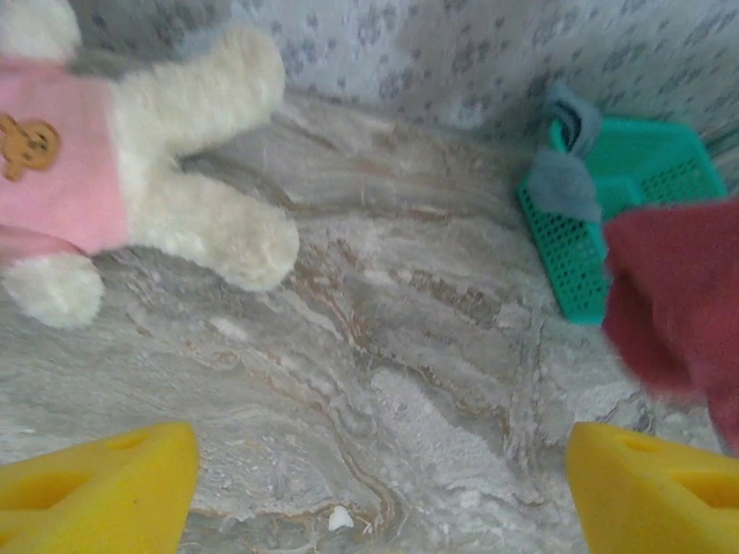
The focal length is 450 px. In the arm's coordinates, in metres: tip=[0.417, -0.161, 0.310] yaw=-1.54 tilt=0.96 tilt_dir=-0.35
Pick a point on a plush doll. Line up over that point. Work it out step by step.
Plush doll: pixel (94, 184)
Where the gripper would land: (197, 467)
Error right in the picture ≈ -0.099 m
Error up in the picture ≈ 0.166 m
Picture right, in the arm's axes = (cos(yaw), sin(yaw)) = (cos(-1.54), sin(-1.54)) = (0.031, -1.000)
Picture up, in the arm's axes = (-sin(yaw), cos(yaw)) = (1.000, 0.031)
Move = error right · picture right + error up · picture up = -0.099 · (0.031, -1.000) + 0.166 · (1.000, 0.031) = (0.163, 0.104) m
Goal = tip + move = (0.417, -0.161) + (0.163, 0.104) = (0.580, -0.057) m
Distance to move = √(0.163² + 0.104²) = 0.193 m
Lined up to begin with (within 0.02 m)? 0.193 ≥ 0.02, so no
